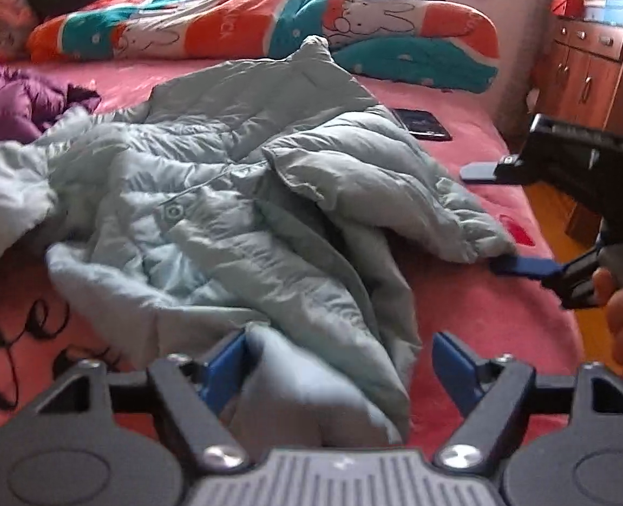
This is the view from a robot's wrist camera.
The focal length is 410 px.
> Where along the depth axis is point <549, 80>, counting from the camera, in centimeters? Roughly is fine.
~159 cm
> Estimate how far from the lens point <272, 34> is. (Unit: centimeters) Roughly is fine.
~91 cm
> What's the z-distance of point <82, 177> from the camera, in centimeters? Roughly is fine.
~26 cm
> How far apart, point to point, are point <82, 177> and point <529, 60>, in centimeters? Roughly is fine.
~234 cm
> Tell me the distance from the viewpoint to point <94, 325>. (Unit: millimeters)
~189 mm
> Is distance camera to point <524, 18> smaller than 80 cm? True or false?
false
